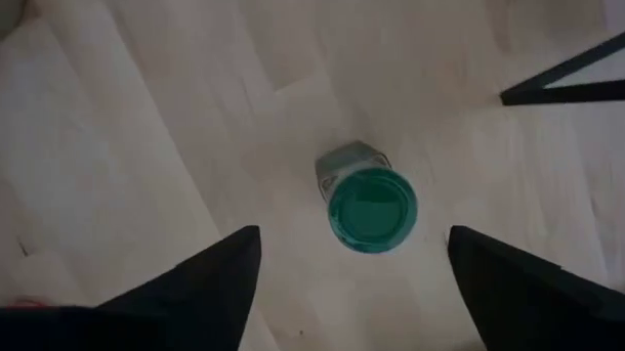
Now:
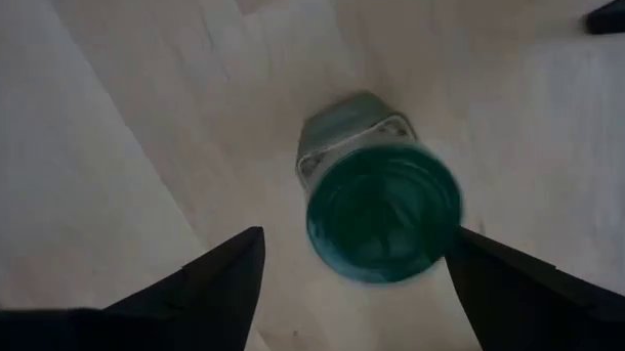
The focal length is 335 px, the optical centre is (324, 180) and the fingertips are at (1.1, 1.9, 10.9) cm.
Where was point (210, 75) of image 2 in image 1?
[247, 126]
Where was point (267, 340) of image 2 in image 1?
[278, 338]
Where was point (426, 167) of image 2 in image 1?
[400, 184]
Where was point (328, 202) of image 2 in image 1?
[340, 202]
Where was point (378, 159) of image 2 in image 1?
[371, 175]
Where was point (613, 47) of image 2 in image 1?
[521, 115]
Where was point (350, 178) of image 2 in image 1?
[355, 187]
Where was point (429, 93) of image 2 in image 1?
[400, 141]
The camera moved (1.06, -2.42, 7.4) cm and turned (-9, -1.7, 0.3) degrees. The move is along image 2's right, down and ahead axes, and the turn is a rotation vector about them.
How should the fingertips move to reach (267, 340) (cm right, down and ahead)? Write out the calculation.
Same point in image 1: (278, 338)
Lens distortion: small
Corrected for the turn = (278, 338) rotated by (9, 1.7, -0.3) degrees = (291, 277)
Disparity in y = 277 - 340 = -63 px
Pixels from centre = 277 - 180 = 97 px
Depth = (focal length * move down - pixels from centre * move ahead) / disparity = (335 * (-2.42) - 97 * 7.4) / (-63) = (-810.7 - 717.8) / (-63) = -1528.5 / (-63) = 24.3 cm
Right of the camera = (x - centre x) * depth / focal length = (267 - 324) * 24.3 / 335 = -4.1 cm
Down from the camera = (y - centre y) * depth / focal length = (340 - 180) * 24.3 / 335 = 11.6 cm
From the fingertips = (right, down, depth) - fingertips = (-4.1, 11.6, 24.3) - (1.1, 1.9, 10.9) = (-5.2, 9.7, 13.4) cm
Between the fingers? no
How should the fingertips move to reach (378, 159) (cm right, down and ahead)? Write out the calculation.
Same point in image 1: (371, 175)
Lens distortion: small
Corrected for the turn = (371, 175) rotated by (9, 1.7, -0.3) degrees = (382, 121)
Disparity in y = 121 - 159 = -38 px
Pixels from centre = 121 - 180 = -59 px
Depth = (focal length * move down - pixels from centre * move ahead) / disparity = (335 * (-2.42) - (-59) * 7.4) / (-38) = (-810.7 - (-436.6)) / (-38) = -374.1 / (-38) = 9.8 cm
Right of the camera = (x - centre x) * depth / focal length = (378 - 324) * 9.8 / 335 = 1.6 cm
Down from the camera = (y - centre y) * depth / focal length = (159 - 180) * 9.8 / 335 = -0.6 cm
From the fingertips = (right, down, depth) - fingertips = (1.6, -0.6, 9.8) - (1.1, 1.9, 10.9) = (0.5, -2.5, -1.1) cm
Between the fingers? no
